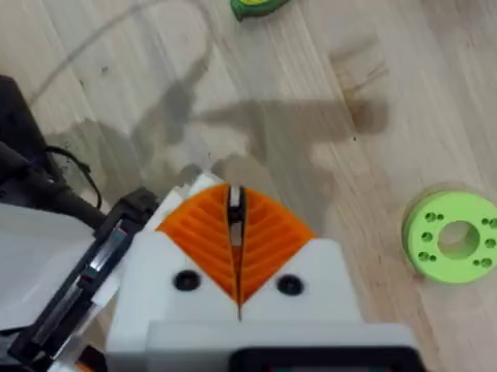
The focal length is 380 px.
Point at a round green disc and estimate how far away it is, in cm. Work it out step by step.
Location: (457, 261)
Edge pixels: (455, 191), (455, 282)
Size in pixels = 282 - 191 = 91 px
Actual size ~ 8.8 cm
Distance from the camera = focal length * actual size / size in pixels = 380 * 8.8 / 91 = 36.7 cm
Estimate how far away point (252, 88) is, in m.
0.362
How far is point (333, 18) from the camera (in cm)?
34.7
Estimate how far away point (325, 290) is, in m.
0.114
